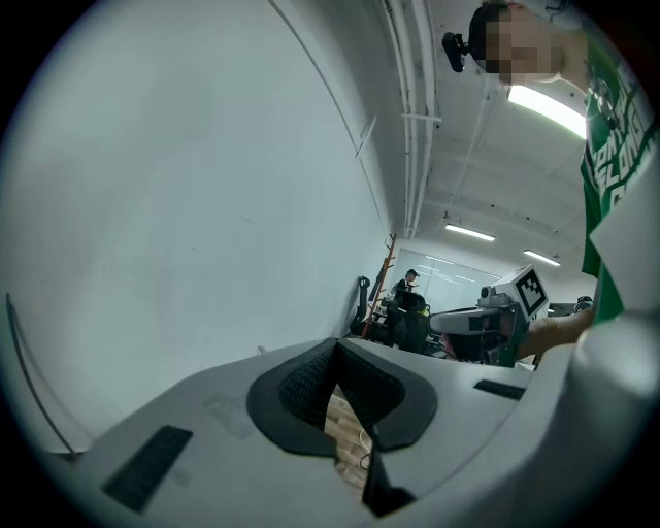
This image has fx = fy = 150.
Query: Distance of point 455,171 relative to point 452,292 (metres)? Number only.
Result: 3.02
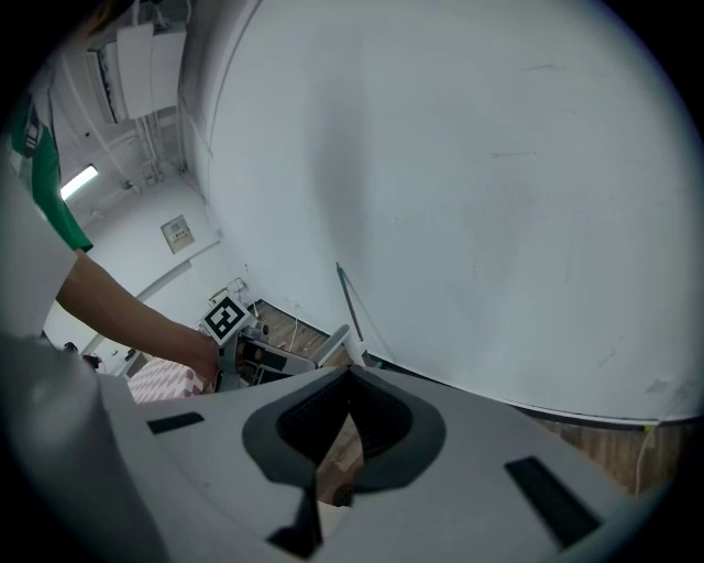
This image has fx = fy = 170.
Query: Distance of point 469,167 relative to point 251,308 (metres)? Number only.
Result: 3.24
